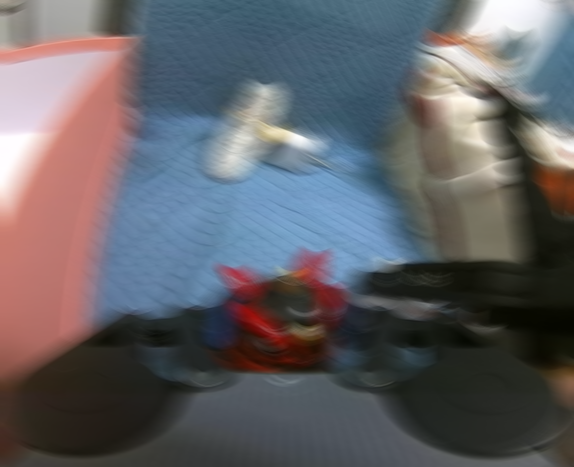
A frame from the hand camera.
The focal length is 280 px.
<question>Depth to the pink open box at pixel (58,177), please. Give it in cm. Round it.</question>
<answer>11 cm</answer>
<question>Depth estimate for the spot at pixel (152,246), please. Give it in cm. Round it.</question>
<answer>22 cm</answer>
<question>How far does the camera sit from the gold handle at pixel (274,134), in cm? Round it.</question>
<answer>34 cm</answer>
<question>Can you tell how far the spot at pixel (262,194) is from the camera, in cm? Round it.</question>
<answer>31 cm</answer>
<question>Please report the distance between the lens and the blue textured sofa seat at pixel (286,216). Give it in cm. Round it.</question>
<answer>30 cm</answer>
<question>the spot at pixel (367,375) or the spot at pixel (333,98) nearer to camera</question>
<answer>the spot at pixel (367,375)</answer>
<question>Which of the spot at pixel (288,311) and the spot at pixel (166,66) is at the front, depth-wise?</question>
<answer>the spot at pixel (288,311)</answer>
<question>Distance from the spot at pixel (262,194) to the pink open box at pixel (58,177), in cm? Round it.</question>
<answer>22 cm</answer>
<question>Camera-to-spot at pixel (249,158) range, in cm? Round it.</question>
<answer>30 cm</answer>
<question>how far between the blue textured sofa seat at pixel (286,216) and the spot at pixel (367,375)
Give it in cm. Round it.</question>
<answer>24 cm</answer>
